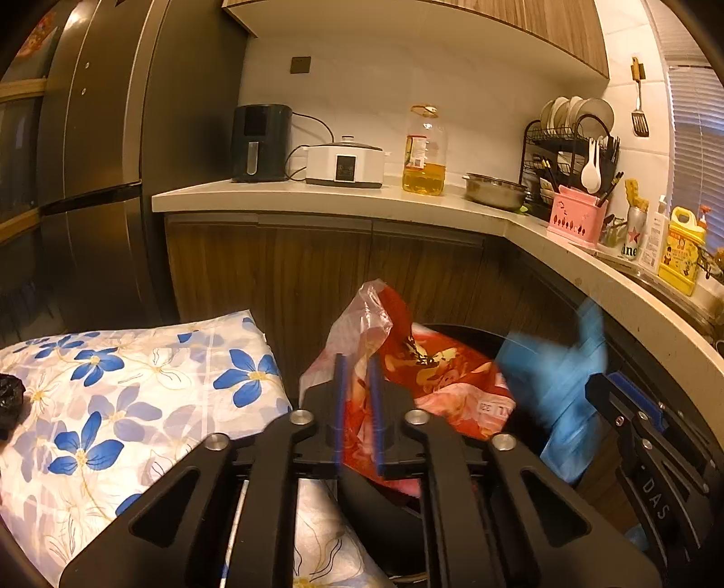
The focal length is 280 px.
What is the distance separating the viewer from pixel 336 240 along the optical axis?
26.87 inches

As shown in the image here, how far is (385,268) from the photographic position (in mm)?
712

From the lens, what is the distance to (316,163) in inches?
32.73

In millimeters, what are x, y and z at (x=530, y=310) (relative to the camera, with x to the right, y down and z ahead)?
(378, 33, 539)

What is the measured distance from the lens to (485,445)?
0.066 meters

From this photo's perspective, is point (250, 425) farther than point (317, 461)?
Yes

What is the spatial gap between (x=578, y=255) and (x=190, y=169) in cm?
110.4

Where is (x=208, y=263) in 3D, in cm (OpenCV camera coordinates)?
(-43.3, -9.1, 71.5)

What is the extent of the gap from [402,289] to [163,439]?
2.102 feet

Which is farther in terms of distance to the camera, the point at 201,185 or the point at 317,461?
the point at 201,185

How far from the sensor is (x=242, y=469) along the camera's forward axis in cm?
6.2

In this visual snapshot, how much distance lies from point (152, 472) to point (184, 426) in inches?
2.66

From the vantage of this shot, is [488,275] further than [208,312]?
No

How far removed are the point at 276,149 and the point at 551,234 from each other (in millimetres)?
919

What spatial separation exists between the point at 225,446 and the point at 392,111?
4.099ft

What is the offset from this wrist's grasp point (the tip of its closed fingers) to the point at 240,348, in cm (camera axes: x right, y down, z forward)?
(-16.5, 3.8, 22.6)

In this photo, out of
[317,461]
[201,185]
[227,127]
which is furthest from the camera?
[227,127]

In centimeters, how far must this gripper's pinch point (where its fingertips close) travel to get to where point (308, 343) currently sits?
71.2

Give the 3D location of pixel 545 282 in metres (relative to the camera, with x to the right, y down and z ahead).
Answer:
(0.384, -0.028, 0.485)

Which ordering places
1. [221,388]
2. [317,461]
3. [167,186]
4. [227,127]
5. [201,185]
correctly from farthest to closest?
[227,127]
[201,185]
[167,186]
[221,388]
[317,461]

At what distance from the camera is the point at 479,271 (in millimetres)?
708

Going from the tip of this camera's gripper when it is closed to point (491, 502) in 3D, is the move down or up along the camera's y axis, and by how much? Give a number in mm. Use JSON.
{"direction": "down", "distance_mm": 19}

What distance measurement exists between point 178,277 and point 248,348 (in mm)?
573

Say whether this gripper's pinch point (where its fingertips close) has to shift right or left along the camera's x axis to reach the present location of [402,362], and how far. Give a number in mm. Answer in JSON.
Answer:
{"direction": "right", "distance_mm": 21}

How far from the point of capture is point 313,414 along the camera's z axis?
0.257 feet

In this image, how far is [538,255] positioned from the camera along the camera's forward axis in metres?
0.474

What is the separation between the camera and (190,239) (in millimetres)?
684
